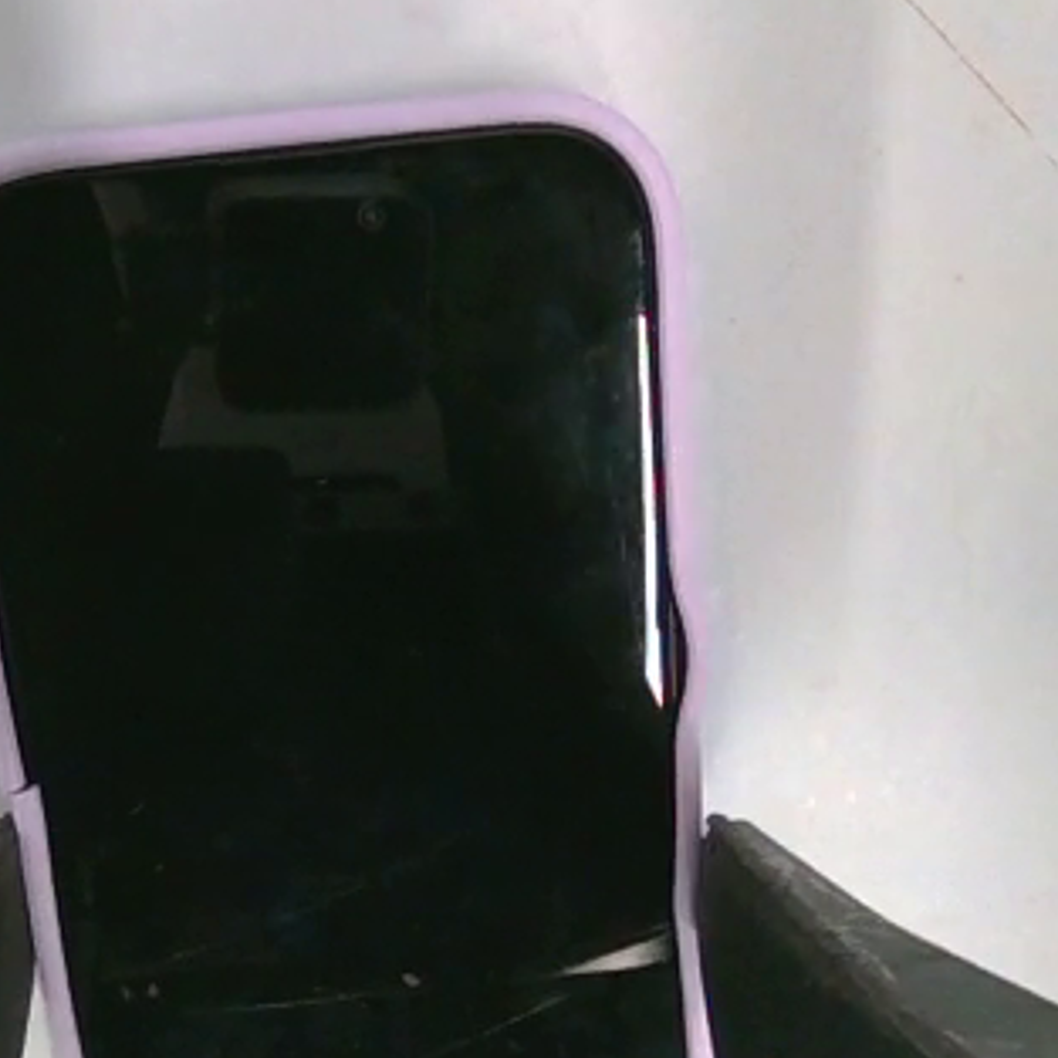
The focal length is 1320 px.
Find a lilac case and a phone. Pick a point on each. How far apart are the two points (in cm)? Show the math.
Lilac case: pixel (295, 130), depth ≈ 13.2 cm
Phone: pixel (302, 390), depth ≈ 13.2 cm
Offset across the image ≈ 2.6 cm
Depth offset = 13.2 - 13.2 = 0.0 cm
Straight-line distance = sqrt(offset across the image^2 + depth offset^2) = sqrt(2.6^2 + 0.0^2) = 2.6 cm
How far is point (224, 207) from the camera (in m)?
0.128
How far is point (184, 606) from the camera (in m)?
0.137
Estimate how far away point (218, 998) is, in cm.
15.0
